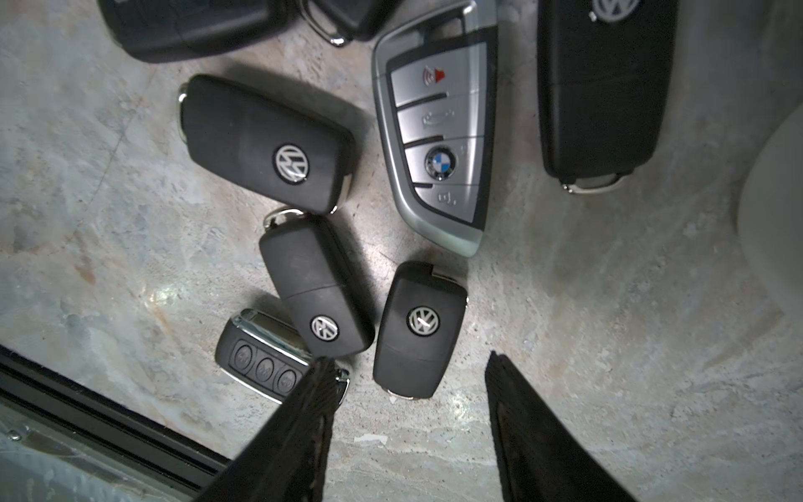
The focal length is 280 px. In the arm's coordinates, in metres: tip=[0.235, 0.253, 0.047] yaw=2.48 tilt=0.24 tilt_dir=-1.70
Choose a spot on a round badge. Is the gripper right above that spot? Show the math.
Round badge: pixel (419, 321)
Going straight down, the gripper lands at: (415, 353)
Offset right in the image ≈ 0.001 m
Offset up in the image ≈ 0.015 m
Image right, in the arm's axes = (cos(yaw), sin(yaw)) = (cos(2.48), sin(2.48)) = (-0.789, 0.614)
Image up, in the arm's axes = (-sin(yaw), cos(yaw)) = (-0.614, -0.789)
Move = offset right · image right + offset up · image up = 0.001 · (-0.789, 0.614) + 0.015 · (-0.614, -0.789) = (-0.010, -0.011) m
Goal = tip + move = (0.235, 0.253) + (-0.010, -0.011) = (0.225, 0.242) m
Length of the move = √((-0.010)² + (-0.011)²) = 0.015 m
Lined up (within 0.02 m)? 0.015 < 0.02, so yes
